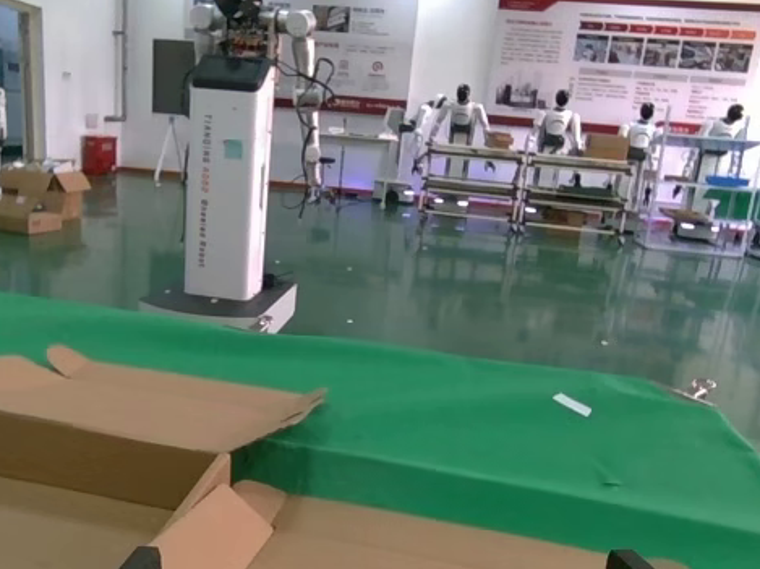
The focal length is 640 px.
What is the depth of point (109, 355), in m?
0.734
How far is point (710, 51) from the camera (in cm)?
593.6
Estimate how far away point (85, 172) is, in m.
6.720
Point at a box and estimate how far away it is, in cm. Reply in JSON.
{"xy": [600, 146], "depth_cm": 581.4}
